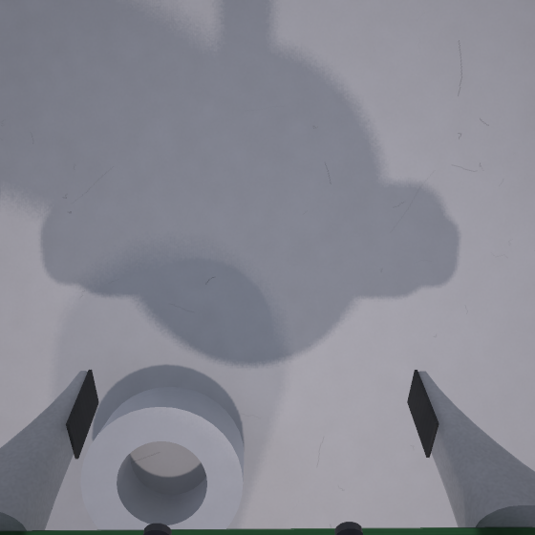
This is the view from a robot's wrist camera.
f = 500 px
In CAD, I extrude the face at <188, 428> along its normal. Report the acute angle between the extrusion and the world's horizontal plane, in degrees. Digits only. 90
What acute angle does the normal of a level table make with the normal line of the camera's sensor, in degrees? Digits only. 8
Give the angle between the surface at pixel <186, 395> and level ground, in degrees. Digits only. 90
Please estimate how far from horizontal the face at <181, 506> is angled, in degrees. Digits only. 90
